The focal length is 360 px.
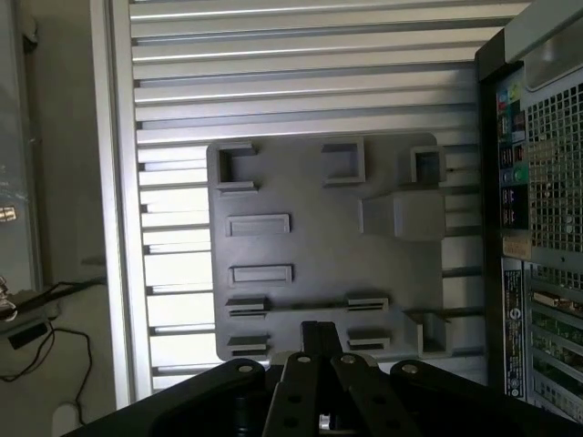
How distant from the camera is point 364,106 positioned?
34.3 cm

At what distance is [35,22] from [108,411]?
1347 millimetres

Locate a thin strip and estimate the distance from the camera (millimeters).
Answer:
(311, 307), 338 millimeters

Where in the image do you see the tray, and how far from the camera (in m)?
(318, 254), 0.337 m

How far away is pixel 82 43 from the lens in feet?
3.904

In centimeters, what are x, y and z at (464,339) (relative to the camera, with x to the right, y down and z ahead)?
(16.9, 11.4, 34.6)

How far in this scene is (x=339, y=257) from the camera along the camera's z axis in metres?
0.338

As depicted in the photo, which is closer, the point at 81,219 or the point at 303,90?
the point at 303,90

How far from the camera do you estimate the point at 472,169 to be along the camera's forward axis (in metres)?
0.344

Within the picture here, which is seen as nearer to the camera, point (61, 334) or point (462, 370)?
point (462, 370)

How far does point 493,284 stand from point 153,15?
0.413 metres

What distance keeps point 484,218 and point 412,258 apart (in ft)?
0.246

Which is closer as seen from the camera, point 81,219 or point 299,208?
point 299,208

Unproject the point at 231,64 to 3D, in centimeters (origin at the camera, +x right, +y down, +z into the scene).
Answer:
(-5.7, -15.3, 34.5)

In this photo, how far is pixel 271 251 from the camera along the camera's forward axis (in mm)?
336

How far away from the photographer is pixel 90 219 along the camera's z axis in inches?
46.82

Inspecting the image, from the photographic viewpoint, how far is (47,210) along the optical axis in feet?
3.902

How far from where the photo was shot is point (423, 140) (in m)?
0.339

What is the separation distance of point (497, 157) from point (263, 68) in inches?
9.17
